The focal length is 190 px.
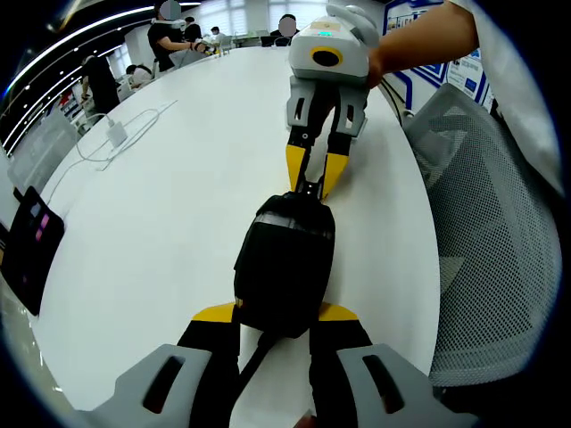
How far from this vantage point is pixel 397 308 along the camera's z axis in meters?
0.137

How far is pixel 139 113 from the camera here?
41.5cm

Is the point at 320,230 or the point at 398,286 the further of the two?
the point at 398,286

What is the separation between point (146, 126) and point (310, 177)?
0.426m

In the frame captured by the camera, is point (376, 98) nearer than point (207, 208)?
No

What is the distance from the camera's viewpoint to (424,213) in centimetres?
19.2

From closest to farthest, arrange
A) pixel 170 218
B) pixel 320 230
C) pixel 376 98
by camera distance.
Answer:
pixel 320 230
pixel 170 218
pixel 376 98

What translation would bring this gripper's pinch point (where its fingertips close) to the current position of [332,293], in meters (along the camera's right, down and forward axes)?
(0.042, 0.009, 0.035)

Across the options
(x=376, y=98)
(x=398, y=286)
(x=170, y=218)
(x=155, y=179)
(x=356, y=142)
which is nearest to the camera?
(x=398, y=286)

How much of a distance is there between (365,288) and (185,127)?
0.392 metres

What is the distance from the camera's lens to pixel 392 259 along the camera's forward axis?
6.44 inches

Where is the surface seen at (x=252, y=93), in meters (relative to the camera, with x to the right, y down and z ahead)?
(-0.069, -0.303, 0.390)

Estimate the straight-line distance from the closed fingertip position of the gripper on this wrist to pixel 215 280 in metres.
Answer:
0.074

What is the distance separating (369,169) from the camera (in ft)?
0.759

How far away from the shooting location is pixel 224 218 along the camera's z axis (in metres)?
0.192

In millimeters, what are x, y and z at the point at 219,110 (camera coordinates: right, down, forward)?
(-126, -224, 339)

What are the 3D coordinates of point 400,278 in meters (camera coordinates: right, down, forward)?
(0.119, 0.062, 0.153)

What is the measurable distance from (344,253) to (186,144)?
0.285 meters

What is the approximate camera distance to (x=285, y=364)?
0.382 feet

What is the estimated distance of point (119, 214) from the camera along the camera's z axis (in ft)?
0.653

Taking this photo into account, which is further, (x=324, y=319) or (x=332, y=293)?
(x=332, y=293)

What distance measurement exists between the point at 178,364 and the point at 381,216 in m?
0.217

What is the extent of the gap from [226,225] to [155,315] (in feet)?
0.394

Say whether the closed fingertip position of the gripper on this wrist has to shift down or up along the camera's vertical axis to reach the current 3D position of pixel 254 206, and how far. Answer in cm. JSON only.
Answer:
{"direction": "up", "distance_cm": 6.9}

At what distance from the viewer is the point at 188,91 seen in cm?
46.0

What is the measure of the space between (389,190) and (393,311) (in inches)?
5.81

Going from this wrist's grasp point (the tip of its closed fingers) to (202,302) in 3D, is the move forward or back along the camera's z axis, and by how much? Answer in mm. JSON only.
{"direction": "forward", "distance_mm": 30}
